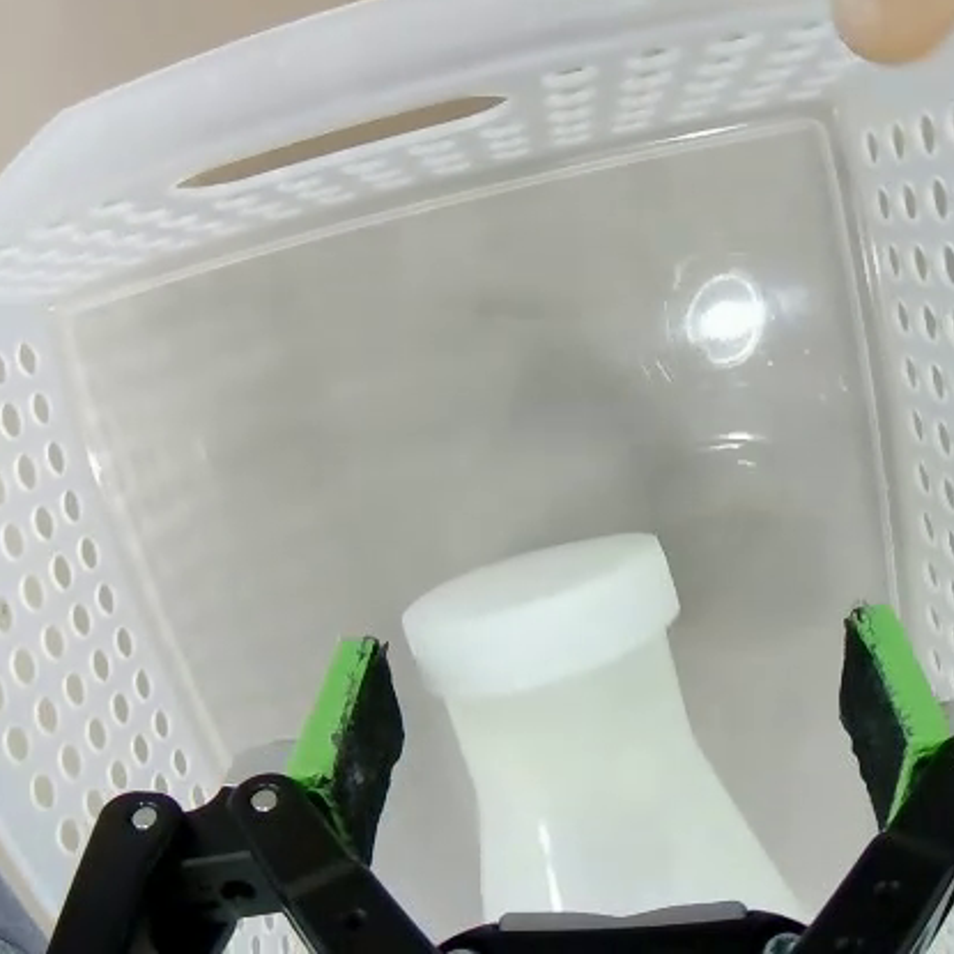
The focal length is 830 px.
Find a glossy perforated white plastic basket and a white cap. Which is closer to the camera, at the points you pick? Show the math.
Glossy perforated white plastic basket: at (743, 293), depth: about 17.6 cm
White cap: at (539, 619), depth: about 13.3 cm
Depths: 13.3 < 17.6
Closer: white cap
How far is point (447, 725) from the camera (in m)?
0.197
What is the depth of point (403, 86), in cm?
9.9
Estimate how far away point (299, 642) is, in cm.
19.0
